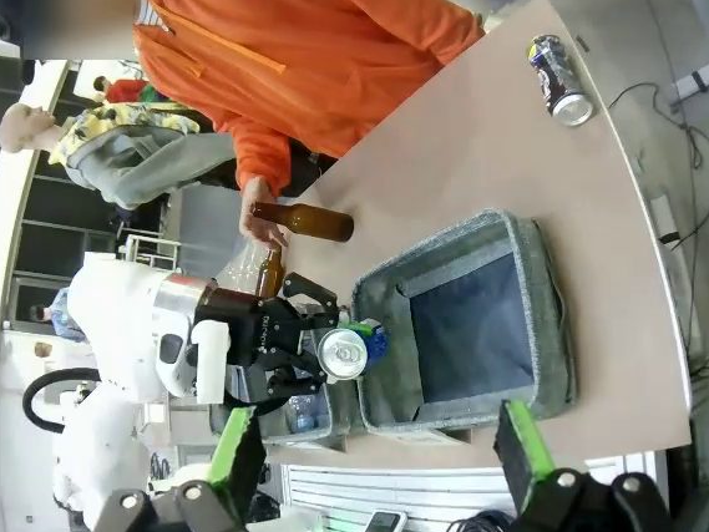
Prompt: Where along the depth axis is the basket located at (471, 315), counting from the camera? Roughly is fine. Say it as you would aloud.
Response: fifty-seven centimetres

Prompt: Compute the depth of the brown bottle located at (303, 221) in camera coordinates. Roughly is fine. Say it as you would aloud.
Response: seventy-eight centimetres

Prompt: how far is the basket located at (471, 315) from the brown bottle located at (303, 221) in real life
Roughly is fine. Say it as you would aloud.
Response: thirty-five centimetres

Prompt: Give me the range from the camera to the point at (126, 143). Roughly is fine. Say it as you would aloud.
Response: one hundred twenty centimetres

Prompt: what is distance of the point at (370, 527) to the camera
Roughly is fine. Say it as you would aloud.
Response: eighty-one centimetres

Prompt: How far is the point at (44, 162) from where the picture was taken? Roughly is fine. Say it as you would aloud.
Response: five hundred three centimetres

Prompt: What distance separates the point at (295, 156) from the camera? Roughly is fine. Say it as you would aloud.
Response: one hundred sixty centimetres

Prompt: Is the point at (400, 512) less than 100 centimetres away from where the picture was taken? (Y/N)
Response: Y

